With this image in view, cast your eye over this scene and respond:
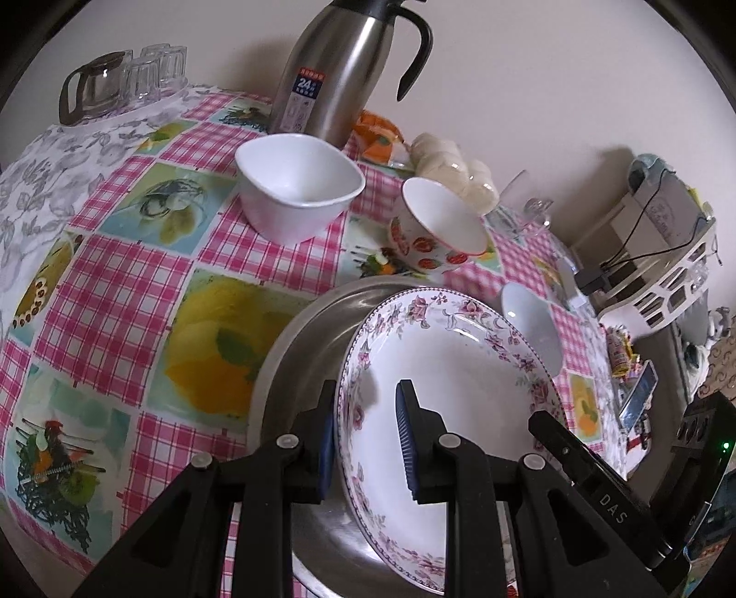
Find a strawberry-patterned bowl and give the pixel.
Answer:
[437,226]

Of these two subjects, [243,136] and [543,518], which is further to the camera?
[243,136]

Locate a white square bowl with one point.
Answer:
(299, 184)

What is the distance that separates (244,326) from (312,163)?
0.179 metres

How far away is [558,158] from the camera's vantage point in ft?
1.572

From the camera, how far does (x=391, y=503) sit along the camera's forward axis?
11.1cm

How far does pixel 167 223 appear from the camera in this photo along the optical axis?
198 millimetres

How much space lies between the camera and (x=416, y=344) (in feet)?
0.543

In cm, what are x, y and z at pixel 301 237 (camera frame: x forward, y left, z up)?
(24.1, 5.8, 7.1)

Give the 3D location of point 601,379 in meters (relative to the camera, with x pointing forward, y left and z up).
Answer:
(0.407, -0.468, -0.126)

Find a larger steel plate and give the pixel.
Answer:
(299, 350)

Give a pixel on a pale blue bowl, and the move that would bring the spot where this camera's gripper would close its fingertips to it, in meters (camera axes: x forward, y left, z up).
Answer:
(534, 327), offset (0.169, -0.204, 0.022)

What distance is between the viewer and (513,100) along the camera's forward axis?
391mm

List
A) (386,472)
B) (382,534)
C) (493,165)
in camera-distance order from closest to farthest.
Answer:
(382,534) < (386,472) < (493,165)

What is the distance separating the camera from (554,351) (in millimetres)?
272

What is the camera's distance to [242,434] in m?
0.157

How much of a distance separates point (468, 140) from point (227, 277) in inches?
21.64

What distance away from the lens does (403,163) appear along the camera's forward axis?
14.99 inches

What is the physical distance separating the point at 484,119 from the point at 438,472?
2.044 feet

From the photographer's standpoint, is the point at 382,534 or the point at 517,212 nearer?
the point at 382,534

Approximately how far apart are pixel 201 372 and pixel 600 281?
0.645 m

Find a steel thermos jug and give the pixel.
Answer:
(341, 69)
